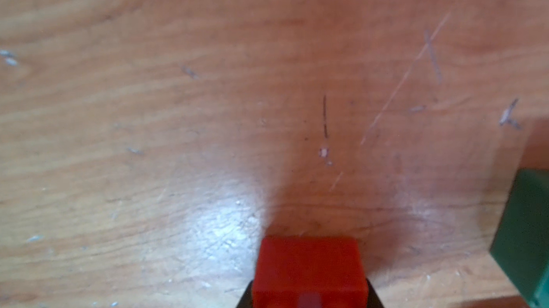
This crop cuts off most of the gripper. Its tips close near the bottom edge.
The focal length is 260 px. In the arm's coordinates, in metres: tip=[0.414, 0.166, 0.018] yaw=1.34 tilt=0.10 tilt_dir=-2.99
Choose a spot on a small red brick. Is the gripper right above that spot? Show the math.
Small red brick: at (308, 268)
Where the gripper would land: (312, 294)
Gap right in the picture ≈ -0.001 m
Gap up in the picture ≈ 0.020 m
Picture right, in the arm's axes = (cos(yaw), sin(yaw)) = (cos(1.34), sin(1.34)) = (0.229, 0.973)
Picture up, in the arm's axes = (-sin(yaw), cos(yaw)) = (-0.973, 0.229)
Move = gap right × picture right + gap up × picture up = -0.001 × (0.229, 0.973) + 0.020 × (-0.973, 0.229) = (-0.020, 0.004) m
New position = tip + move = (0.414, 0.166) + (-0.020, 0.004) = (0.394, 0.170) m
Distance to move = √((-0.020)² + 0.004²) = 0.02040 m
Lined up (within 0.02 m)? 0.02040 ≥ 0.02, so no
